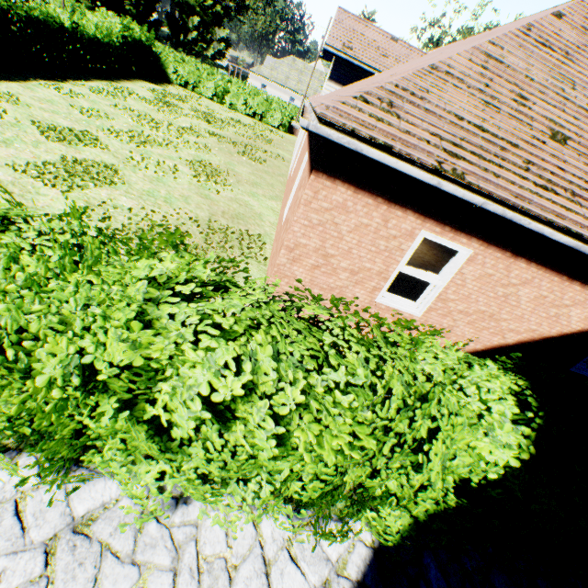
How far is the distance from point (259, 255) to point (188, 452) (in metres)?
5.72

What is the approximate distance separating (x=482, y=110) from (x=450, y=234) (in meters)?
2.03

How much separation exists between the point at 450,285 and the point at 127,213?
717cm

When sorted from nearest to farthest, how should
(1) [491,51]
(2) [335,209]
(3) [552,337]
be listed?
(2) [335,209] → (1) [491,51] → (3) [552,337]

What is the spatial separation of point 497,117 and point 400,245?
2573 millimetres

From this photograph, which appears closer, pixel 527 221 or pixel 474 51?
pixel 527 221

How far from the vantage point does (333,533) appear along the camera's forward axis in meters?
3.05

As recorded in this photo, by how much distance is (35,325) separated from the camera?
1584 millimetres

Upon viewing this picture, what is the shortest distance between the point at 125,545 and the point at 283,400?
2.24 m

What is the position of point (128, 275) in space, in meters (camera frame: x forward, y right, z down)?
(2.04, -1.15, -0.13)

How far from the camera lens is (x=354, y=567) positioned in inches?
121

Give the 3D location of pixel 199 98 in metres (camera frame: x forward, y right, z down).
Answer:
(25.80, -8.26, -17.13)

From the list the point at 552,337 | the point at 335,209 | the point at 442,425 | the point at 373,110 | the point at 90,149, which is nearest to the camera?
the point at 442,425

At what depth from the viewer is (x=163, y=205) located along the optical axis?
7836 millimetres

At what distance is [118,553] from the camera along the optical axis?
2.53 meters

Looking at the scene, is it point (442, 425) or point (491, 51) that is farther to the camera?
point (491, 51)

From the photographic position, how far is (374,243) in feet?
16.9

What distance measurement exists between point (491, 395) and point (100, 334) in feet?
9.47

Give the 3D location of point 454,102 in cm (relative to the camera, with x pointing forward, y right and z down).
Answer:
(466, 254, -303)

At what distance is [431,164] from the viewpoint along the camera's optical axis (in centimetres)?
419

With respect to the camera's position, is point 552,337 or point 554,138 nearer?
point 554,138

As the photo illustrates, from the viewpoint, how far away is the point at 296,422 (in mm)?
2076

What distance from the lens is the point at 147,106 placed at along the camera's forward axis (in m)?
16.3
